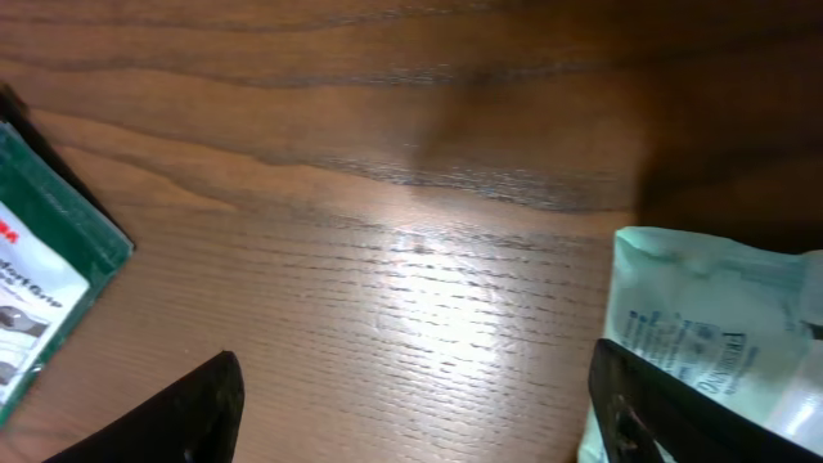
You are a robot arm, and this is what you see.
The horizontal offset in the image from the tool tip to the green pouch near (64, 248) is 164 mm to the left.
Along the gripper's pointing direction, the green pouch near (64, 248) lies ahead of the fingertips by 102 mm.
